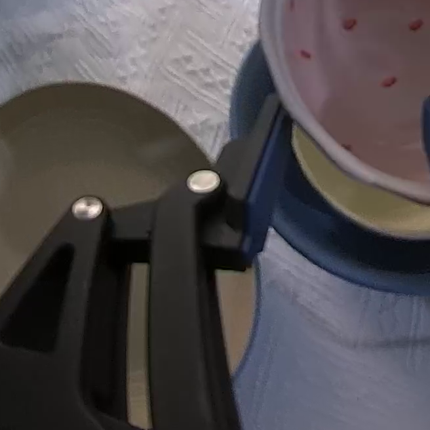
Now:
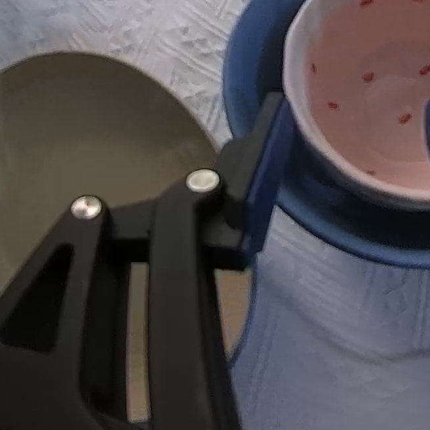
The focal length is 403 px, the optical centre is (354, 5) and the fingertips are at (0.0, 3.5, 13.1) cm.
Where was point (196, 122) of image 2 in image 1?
[200, 150]
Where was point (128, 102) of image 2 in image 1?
[136, 131]
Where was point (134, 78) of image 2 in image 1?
[139, 107]
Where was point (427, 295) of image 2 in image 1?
[418, 317]
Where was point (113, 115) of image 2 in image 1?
[120, 142]
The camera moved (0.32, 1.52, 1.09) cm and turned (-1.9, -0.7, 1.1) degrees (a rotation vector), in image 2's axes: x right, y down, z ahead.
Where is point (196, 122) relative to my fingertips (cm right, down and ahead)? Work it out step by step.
Match in image 1: (200, 150)
Lens distortion: too large to triangulate
Depth ≈ 17.0 cm
Right of the camera ≈ -7.3 cm
Down from the camera ≈ 5.4 cm
From the fingertips = (right, down, depth) - fingertips = (-7.3, 5.4, 17.0) - (0.0, 3.5, 13.1) = (-7.3, 1.9, 3.9) cm
Would the fingertips close on that exact spot? no
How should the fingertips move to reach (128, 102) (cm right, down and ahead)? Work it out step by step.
Match in image 1: (136, 131)
Lens distortion: large, but it mostly cancels out here
Corrected for the turn = (136, 131) rotated by (1.9, 0.7, -1.1) degrees = (147, 120)
Disparity in x = 147 - 128 = 19 px
Pixels from centre = 147 - 354 = -207 px
Depth = (focal length · move right - pixels from centre · move ahead) / disparity = (403 · 0.32 - (-207) · 1.09) / 19 = (128.96 - (-225.63)) / 19 = 354.59 / 19 = 18.7 cm
Right of the camera ≈ -12.1 cm
Down from the camera ≈ 5.2 cm
From the fingertips = (right, down, depth) - fingertips = (-12.1, 5.2, 18.7) - (0.0, 3.5, 13.1) = (-12.1, 1.7, 5.6) cm
Would the fingertips close on that exact spot? no
